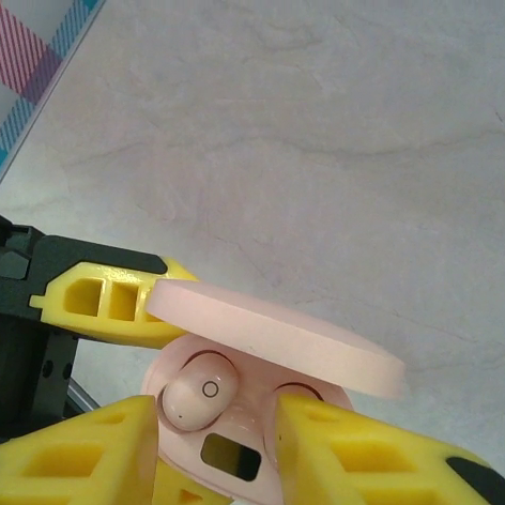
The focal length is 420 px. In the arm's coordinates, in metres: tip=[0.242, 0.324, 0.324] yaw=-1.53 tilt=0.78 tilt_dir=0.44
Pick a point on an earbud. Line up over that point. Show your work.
Earbud: at (199, 393)
Going straight down, the gripper lands at: (241, 408)
Offset right in the image: about -0.009 m
Offset up in the image: about 0.004 m
Image right, in the arm's axes = (cos(yaw), sin(yaw)) = (cos(-1.53), sin(-1.53)) = (0.041, -0.999)
Image up, in the arm's axes = (-sin(yaw), cos(yaw)) = (0.999, 0.041)
Move = offset right * image right + offset up * image up = -0.009 * (0.041, -0.999) + 0.004 * (0.999, 0.041) = (0.004, 0.009) m
Goal = tip + move = (0.242, 0.324) + (0.004, 0.009) = (0.246, 0.333) m
Length of the move = sqrt(0.004^2 + 0.009^2) = 0.010 m
Lined up before the move (within 0.02 m)? 0.010 < 0.02, so yes
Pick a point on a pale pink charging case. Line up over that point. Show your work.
Pale pink charging case: at (278, 347)
Going straight down, the gripper lands at: (241, 408)
Offset right in the image: about 0.018 m
Offset up in the image: about 0.014 m
Image right, in the arm's axes = (cos(yaw), sin(yaw)) = (cos(-1.53), sin(-1.53)) = (0.041, -0.999)
Image up, in the arm's axes = (-sin(yaw), cos(yaw)) = (0.999, 0.041)
Move = offset right * image right + offset up * image up = 0.018 * (0.041, -0.999) + 0.014 * (0.999, 0.041) = (0.015, -0.017) m
Goal = tip + move = (0.242, 0.324) + (0.015, -0.017) = (0.257, 0.307) m
Length of the move = sqrt(0.015^2 + (-0.017)^2) = 0.023 m
Lined up before the move (within 0.02 m)? 0.023 >= 0.02, so no
